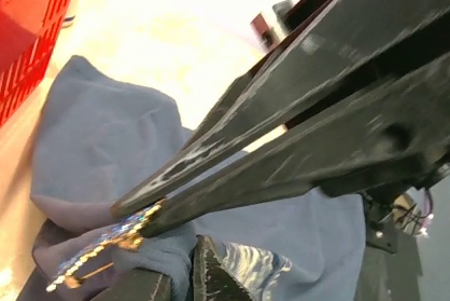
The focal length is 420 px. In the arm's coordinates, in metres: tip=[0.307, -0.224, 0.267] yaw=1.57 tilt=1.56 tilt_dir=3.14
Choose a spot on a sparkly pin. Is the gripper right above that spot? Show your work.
Sparkly pin: pixel (124, 235)
Where the gripper would land: (188, 241)
Error right in the picture ≈ -0.025 m
Error up in the picture ≈ -0.013 m
Picture right, in the arm's axes = (cos(yaw), sin(yaw)) = (cos(1.57), sin(1.57)) = (0.001, 1.000)
Picture up, in the arm's axes = (-sin(yaw), cos(yaw)) = (-1.000, 0.001)
Move = error right × picture right + error up × picture up = -0.025 × (0.001, 1.000) + (-0.013) × (-1.000, 0.001) = (0.013, -0.025) m
New position = tip + move = (0.307, -0.224) + (0.013, -0.025) = (0.320, -0.249) m
Length of the move = √(0.013² + (-0.025)²) = 0.028 m
Lined up (within 0.02 m)? 0.028 ≥ 0.02, so no
